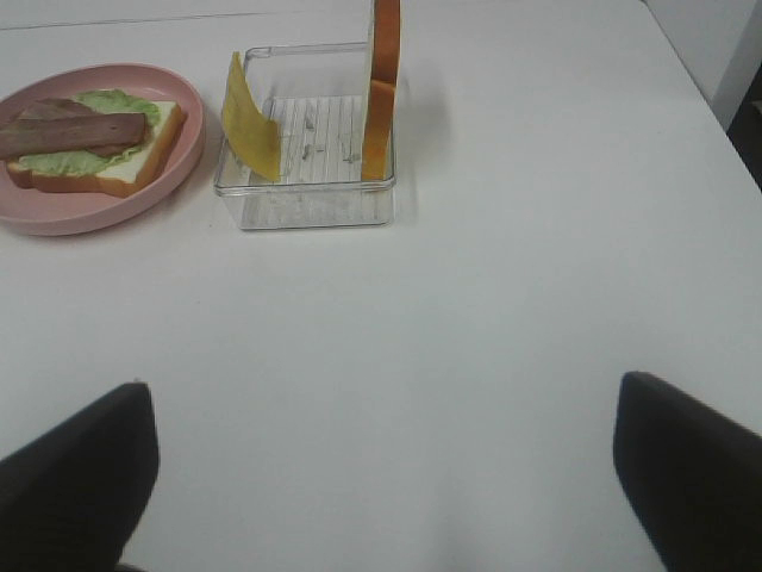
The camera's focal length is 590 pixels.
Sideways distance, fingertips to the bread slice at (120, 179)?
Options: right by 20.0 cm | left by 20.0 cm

left by 20.0 cm

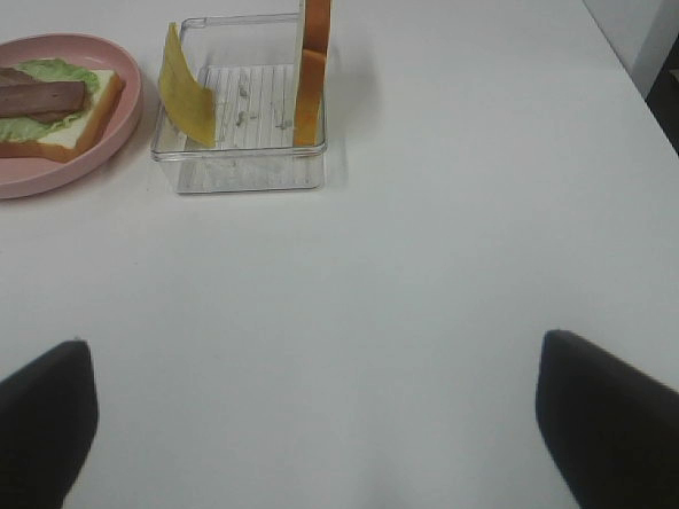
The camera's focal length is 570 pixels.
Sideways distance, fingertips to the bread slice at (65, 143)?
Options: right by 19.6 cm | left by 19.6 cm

left by 19.6 cm

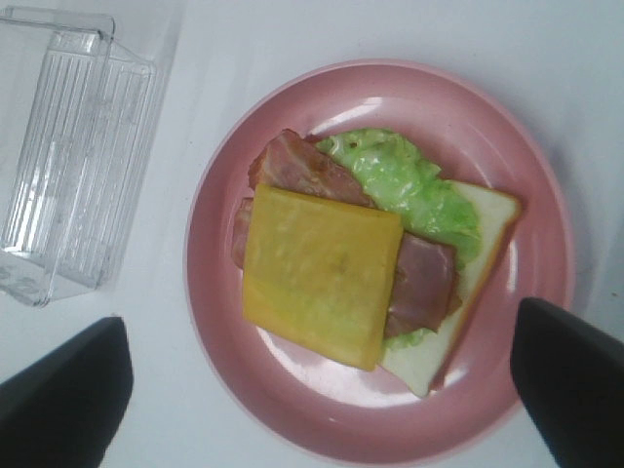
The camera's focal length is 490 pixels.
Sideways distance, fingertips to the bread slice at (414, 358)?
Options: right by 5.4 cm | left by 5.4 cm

right by 5.4 cm

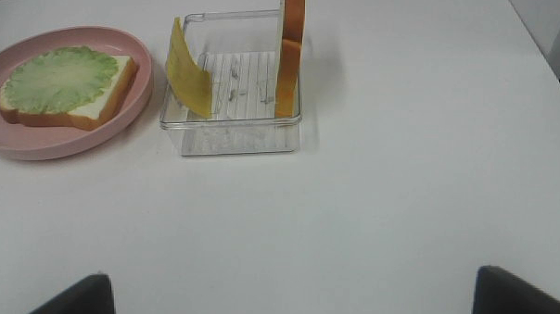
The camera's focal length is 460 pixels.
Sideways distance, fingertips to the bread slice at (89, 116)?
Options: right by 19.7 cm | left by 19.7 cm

left by 19.7 cm

